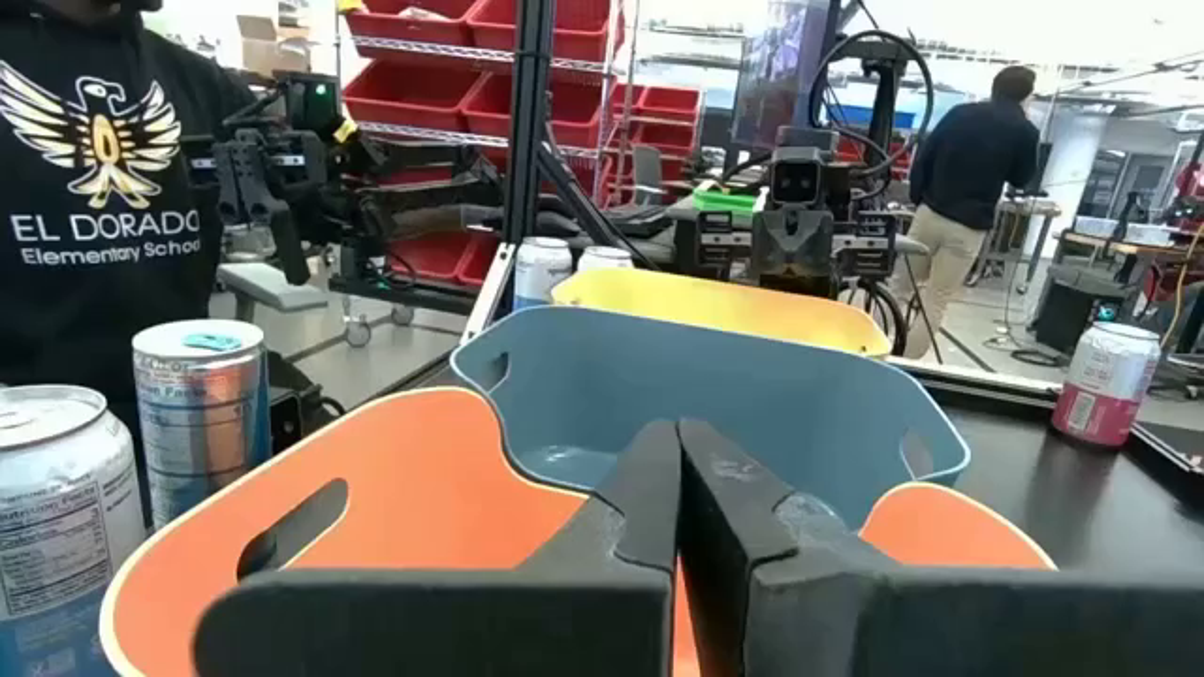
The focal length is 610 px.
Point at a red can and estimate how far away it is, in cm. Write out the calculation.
Position in the image: (1114, 363)
Edges: (1087, 441), (1127, 325)
Size in the image = √((1127 - 1087)² + (441 - 325)²) = 123 px
True size ≈ 13.0 cm
Depth = focal length × true size / size in the image = 610 × 13.0 / 123 = 64.5 cm
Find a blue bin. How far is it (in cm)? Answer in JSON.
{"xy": [584, 373], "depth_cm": 44.6}
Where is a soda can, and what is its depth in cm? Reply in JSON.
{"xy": [72, 529], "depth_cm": 22.2}
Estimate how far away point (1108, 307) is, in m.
4.217
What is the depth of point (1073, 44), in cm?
443.3
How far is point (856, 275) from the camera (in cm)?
58.5
